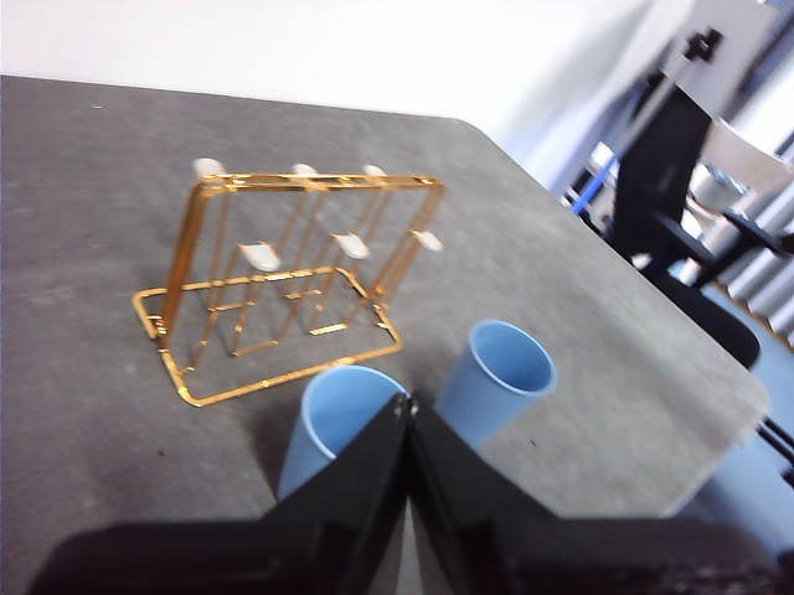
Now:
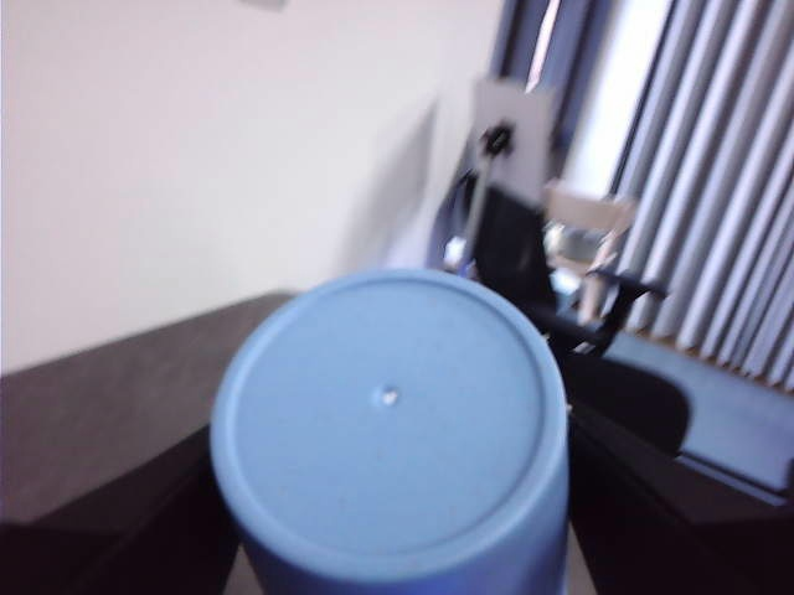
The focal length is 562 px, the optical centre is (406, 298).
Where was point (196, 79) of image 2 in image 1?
out of view
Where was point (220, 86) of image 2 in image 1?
out of view
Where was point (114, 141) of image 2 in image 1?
out of view
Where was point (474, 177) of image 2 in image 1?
[659, 79]
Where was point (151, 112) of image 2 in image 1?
out of view
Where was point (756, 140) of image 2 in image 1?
out of view
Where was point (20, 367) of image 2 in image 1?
[286, 99]
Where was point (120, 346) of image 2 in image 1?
[349, 112]
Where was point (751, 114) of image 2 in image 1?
out of view
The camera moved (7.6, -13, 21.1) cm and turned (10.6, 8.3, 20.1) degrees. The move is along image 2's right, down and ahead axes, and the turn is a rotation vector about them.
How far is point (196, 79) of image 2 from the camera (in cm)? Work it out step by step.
Same point in image 1: out of view, so can't triangulate
Depth by eye ≈ 74.1 cm
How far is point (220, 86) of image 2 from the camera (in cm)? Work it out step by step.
Same point in image 1: out of view, so can't triangulate
Depth by eye ≈ 77.3 cm
